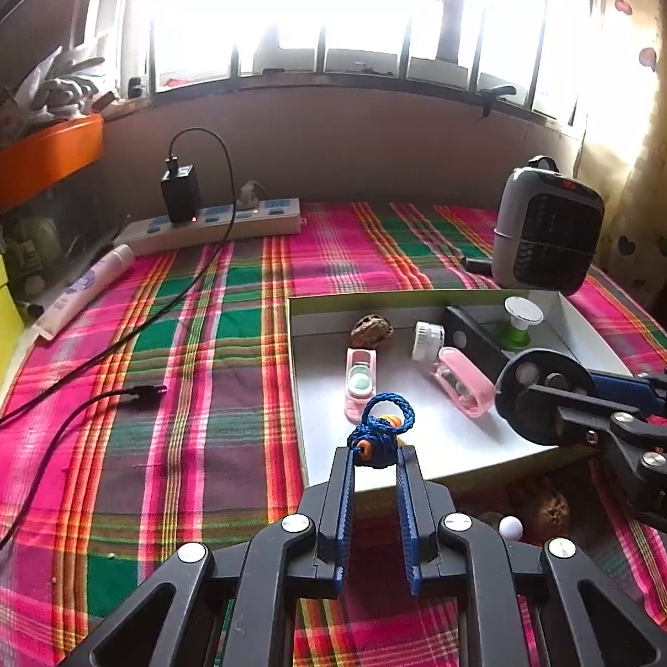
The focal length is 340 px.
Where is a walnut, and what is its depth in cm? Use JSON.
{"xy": [372, 329], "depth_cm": 22.3}
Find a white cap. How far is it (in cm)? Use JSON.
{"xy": [428, 340], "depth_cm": 22.5}
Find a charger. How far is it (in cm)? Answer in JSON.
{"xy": [180, 194], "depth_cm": 32.3}
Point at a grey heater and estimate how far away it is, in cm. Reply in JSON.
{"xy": [545, 232], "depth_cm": 27.9}
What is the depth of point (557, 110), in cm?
50.0
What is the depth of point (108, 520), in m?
0.13
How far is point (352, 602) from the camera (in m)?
0.13
